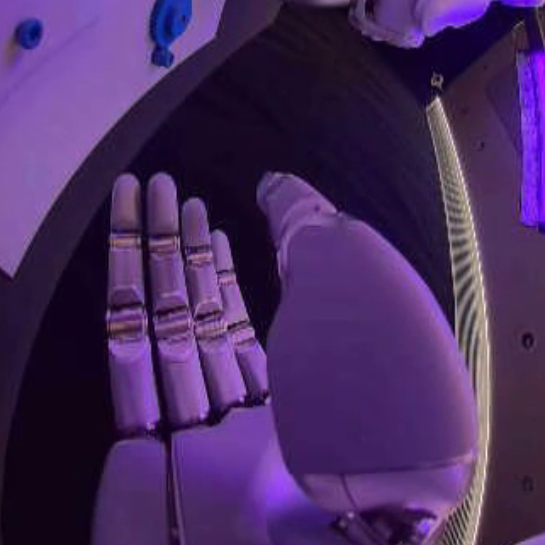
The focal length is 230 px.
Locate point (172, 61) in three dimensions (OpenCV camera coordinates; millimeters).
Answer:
(-118, -192, 208)

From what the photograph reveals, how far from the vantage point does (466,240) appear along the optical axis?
1.29 m

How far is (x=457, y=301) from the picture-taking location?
3.946 feet

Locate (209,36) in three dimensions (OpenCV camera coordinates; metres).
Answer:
(-0.107, -0.305, 0.289)

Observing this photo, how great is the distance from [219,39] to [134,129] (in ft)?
0.77

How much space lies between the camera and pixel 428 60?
5.979ft

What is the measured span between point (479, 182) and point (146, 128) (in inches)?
84.19

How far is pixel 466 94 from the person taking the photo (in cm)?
163.1

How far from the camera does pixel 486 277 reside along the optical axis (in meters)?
1.08

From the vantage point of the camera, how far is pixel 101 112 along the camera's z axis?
169 millimetres

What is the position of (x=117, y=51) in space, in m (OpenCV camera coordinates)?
(-0.142, -0.158, 0.143)

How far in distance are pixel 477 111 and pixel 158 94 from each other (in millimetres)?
2680

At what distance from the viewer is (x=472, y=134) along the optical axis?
1.46m

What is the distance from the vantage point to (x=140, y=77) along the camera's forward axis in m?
0.20

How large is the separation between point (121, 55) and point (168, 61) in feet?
0.22

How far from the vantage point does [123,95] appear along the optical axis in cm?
18.8

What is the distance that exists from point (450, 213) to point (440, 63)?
1.70 m
